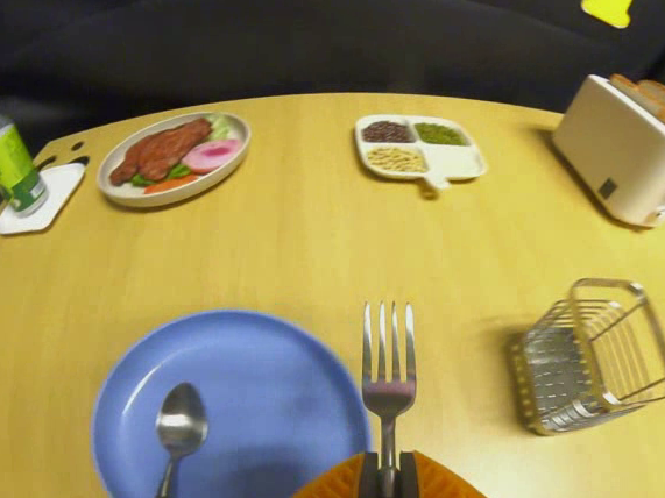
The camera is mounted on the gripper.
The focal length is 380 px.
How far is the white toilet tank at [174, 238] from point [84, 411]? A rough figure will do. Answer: not in this picture
Compute the depth difference, point [471, 137] minus the spoon at [177, 446]. A rough figure will do. Answer: 30cm
Give a pixel on a white toaster, and its distance along the optical axis in cm. Answer: [635, 161], 34cm
Depth ordering question: point [323, 182] in front of point [553, 318] relative to the camera? Write 1 for yes and 0 for no. Answer: 0
